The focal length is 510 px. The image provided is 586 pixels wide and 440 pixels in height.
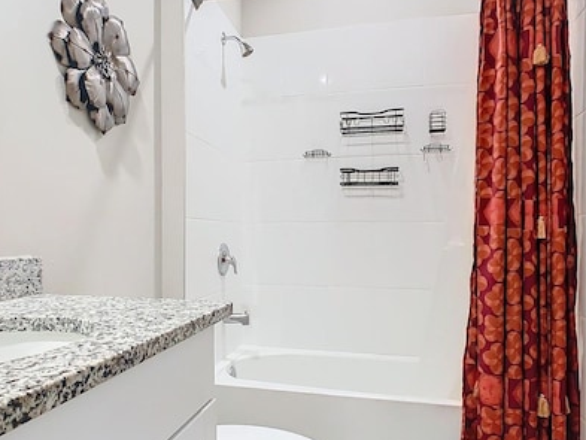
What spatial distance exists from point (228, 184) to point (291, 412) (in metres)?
1.19

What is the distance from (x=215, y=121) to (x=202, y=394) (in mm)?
1734

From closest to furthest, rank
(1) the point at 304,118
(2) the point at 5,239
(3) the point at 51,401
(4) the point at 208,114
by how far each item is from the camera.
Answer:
(3) the point at 51,401 < (2) the point at 5,239 < (4) the point at 208,114 < (1) the point at 304,118

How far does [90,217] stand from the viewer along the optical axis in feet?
5.21

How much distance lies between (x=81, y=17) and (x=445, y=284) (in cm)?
205

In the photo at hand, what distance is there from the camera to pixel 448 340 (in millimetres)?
2653

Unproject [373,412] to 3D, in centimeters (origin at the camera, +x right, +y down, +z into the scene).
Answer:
(31, 76, 203)

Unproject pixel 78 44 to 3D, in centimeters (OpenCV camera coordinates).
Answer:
(-63, -51, 147)

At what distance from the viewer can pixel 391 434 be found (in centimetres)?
203

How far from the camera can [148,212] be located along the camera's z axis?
1981 millimetres

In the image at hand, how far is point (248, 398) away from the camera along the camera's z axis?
2.12 meters

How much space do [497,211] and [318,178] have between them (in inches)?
43.7

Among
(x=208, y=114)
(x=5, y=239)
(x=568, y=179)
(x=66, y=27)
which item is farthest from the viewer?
(x=208, y=114)

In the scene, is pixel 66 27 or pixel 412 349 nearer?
pixel 66 27

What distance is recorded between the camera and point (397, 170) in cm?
273

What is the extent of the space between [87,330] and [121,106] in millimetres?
1054

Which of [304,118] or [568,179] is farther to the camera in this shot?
[304,118]

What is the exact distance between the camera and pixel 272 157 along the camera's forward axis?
289cm

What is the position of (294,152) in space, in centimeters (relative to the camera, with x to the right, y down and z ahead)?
(0, -37, 287)

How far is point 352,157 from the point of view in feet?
9.17

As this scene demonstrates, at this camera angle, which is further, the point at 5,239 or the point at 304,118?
the point at 304,118

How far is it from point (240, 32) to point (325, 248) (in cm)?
132

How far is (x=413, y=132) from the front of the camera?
8.93ft
